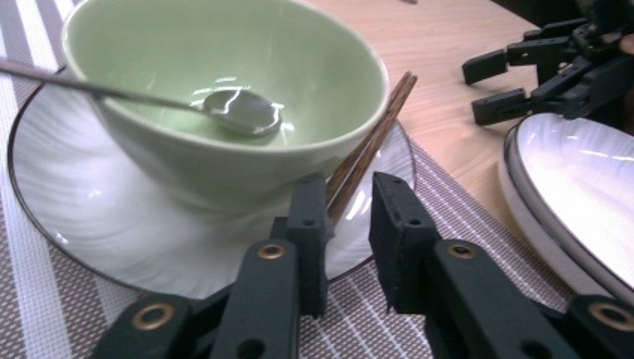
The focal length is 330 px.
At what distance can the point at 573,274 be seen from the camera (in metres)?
0.158

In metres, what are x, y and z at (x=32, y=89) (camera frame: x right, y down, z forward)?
(-0.165, -0.052, 0.185)

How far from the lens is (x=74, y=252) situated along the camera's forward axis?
105mm

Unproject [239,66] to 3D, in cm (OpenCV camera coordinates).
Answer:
(-4.5, -6.6, 18.9)

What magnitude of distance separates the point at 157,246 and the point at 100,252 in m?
0.023

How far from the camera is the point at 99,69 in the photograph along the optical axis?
11.9 cm

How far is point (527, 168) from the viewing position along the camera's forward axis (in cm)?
18.2

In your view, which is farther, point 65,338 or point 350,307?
point 350,307

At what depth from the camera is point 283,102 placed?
0.196 m

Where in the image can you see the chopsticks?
(374, 138)

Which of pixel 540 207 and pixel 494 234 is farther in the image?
pixel 494 234

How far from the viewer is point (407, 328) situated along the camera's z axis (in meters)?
0.146

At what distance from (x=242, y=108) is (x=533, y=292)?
0.620 feet

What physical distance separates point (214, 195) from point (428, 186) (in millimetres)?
146

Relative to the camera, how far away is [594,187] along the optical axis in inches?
9.73

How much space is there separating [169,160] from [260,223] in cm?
6.7

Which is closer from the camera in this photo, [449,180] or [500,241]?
[500,241]

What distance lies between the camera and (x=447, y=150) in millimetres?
247
